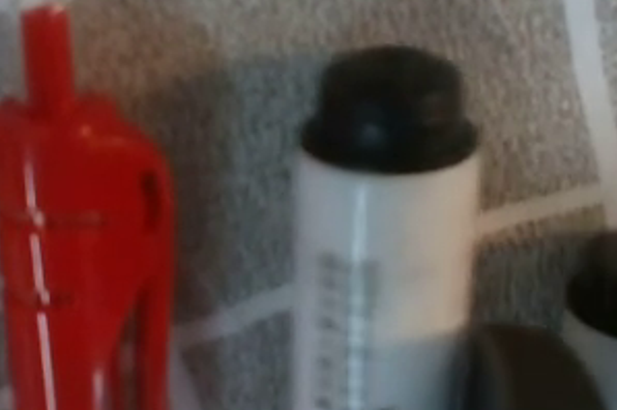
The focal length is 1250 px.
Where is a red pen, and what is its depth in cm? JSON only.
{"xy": [83, 206], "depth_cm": 10.7}
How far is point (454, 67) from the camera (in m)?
0.11
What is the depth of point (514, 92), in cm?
11.8
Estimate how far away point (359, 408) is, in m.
0.11
